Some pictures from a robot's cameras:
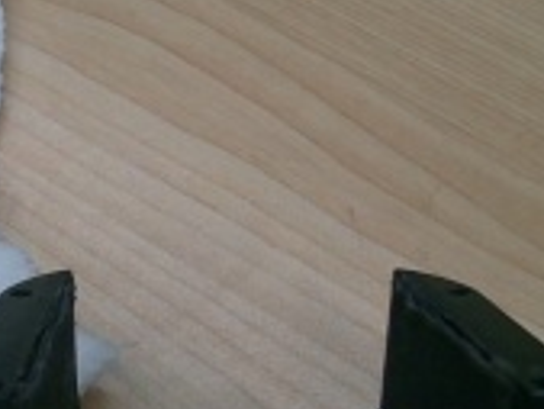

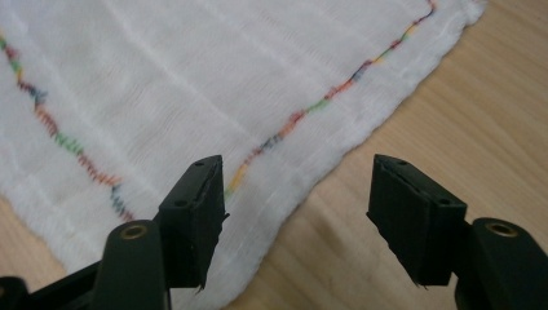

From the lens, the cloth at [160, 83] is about 149 mm away.
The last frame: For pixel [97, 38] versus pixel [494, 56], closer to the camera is pixel [97, 38].
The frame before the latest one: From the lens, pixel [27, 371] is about 68 mm away.
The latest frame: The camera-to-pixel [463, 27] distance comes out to 194 mm.
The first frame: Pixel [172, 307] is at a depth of 131 mm.
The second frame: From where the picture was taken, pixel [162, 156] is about 132 mm away.
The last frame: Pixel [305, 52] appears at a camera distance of 169 mm.
